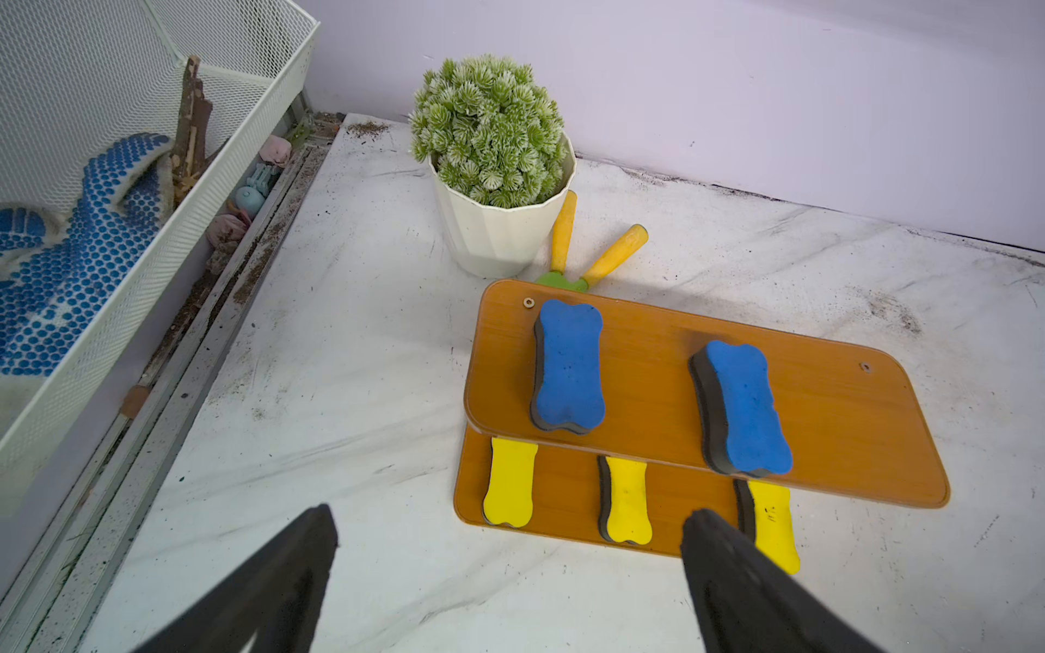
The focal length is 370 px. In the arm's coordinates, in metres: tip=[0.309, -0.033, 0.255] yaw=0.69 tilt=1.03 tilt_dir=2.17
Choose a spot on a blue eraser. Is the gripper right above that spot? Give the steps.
Blue eraser: pixel (567, 404)
Going straight down, the gripper lands at: (472, 553)
Offset right in the picture: about 0.040 m
Offset up in the picture: about 0.059 m
Picture right, in the arm's axes = (cos(yaw), sin(yaw)) = (cos(0.69), sin(0.69)) = (0.771, 0.637)
Picture up, in the arm's axes = (-sin(yaw), cos(yaw)) = (-0.637, 0.771)
Move = offset right * picture right + offset up * picture up = 0.040 * (0.771, 0.637) + 0.059 * (-0.637, 0.771) = (-0.007, 0.071) m
Goal = tip + move = (0.309, -0.033) + (-0.007, 0.071) = (0.302, 0.038) m
Length of the move = sqrt((-0.007)^2 + 0.071^2) = 0.071 m
Lined up (within 0.02 m)? 0.071 >= 0.02, so no
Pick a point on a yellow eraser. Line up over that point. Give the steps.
Yellow eraser: pixel (509, 493)
Going straight down, the gripper lands at: (472, 553)
Offset right in the picture: about 0.026 m
Offset up in the picture: about 0.038 m
Picture right, in the arm's axes = (cos(yaw), sin(yaw)) = (cos(0.69), sin(0.69)) = (0.771, 0.637)
Picture up, in the arm's axes = (-sin(yaw), cos(yaw)) = (-0.637, 0.771)
Move = offset right * picture right + offset up * picture up = 0.026 * (0.771, 0.637) + 0.038 * (-0.637, 0.771) = (-0.004, 0.046) m
Goal = tip + move = (0.309, -0.033) + (-0.004, 0.046) = (0.305, 0.013) m
Length of the move = sqrt((-0.004)^2 + 0.046^2) = 0.046 m
Lined up before the move (within 0.02 m)? 0.046 >= 0.02, so no
